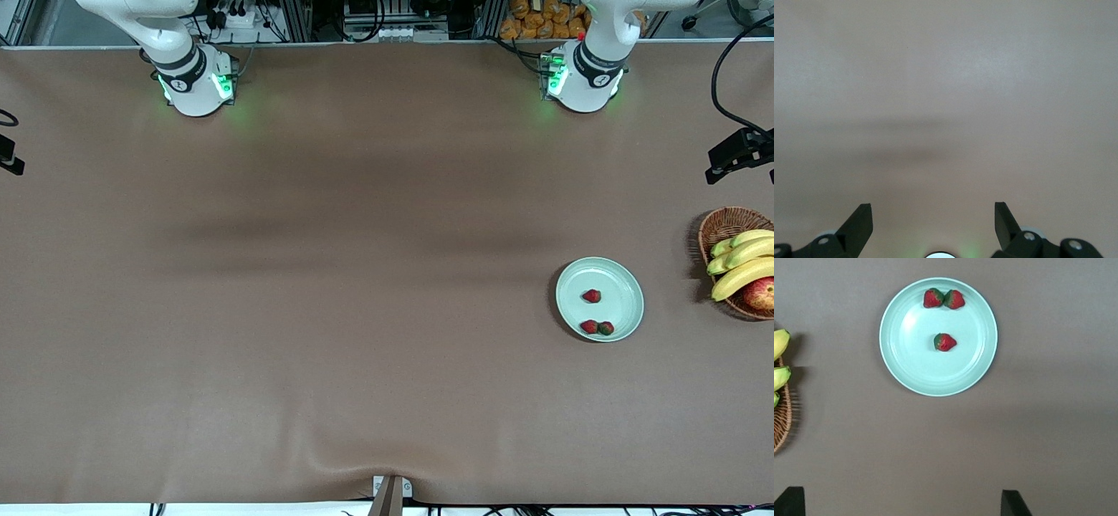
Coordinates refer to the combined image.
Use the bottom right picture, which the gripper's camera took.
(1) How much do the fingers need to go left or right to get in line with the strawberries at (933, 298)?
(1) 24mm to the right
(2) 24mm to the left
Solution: (1) 24mm to the right
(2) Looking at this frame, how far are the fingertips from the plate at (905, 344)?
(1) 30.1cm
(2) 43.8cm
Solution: (2) 43.8cm
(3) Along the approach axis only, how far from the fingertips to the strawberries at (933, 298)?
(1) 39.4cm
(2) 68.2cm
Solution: (1) 39.4cm
